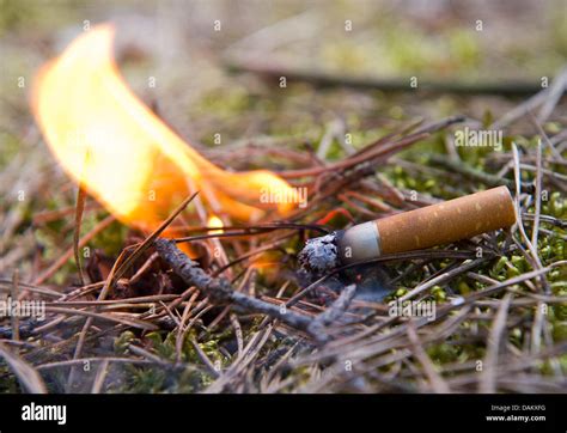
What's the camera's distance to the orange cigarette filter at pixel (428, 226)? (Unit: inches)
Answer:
5.9 in.
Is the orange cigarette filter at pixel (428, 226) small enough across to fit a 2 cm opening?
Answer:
Yes.
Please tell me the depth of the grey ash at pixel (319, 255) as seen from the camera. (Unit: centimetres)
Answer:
14.9 cm.
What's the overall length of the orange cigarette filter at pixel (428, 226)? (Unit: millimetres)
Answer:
32 mm.
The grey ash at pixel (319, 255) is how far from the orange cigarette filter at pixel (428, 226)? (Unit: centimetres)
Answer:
2.0 cm.
